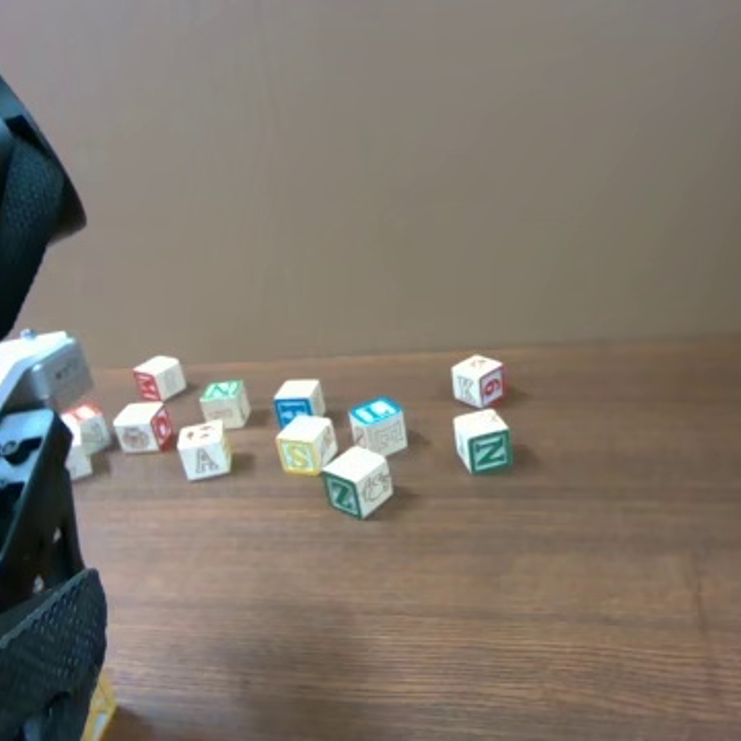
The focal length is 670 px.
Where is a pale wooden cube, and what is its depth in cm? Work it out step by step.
Position in the image: (307, 443)
Edges: (276, 445), (336, 445)
Size in pixels = 336 - 276 = 60 px
True size: about 4.3 cm
Depth = focal length * true size / size in pixels = 670 * 4.3 / 60 = 48.0 cm
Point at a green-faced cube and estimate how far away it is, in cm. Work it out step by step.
Position in the image: (377, 418)
Edges: (352, 432), (404, 421)
Size in pixels = sqrt((404 - 352)^2 + (432 - 421)^2) = 53 px
True size: about 3.8 cm
Depth = focal length * true size / size in pixels = 670 * 3.8 / 53 = 48.0 cm
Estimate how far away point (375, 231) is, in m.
0.61
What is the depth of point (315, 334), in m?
0.66
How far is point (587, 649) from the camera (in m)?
0.31
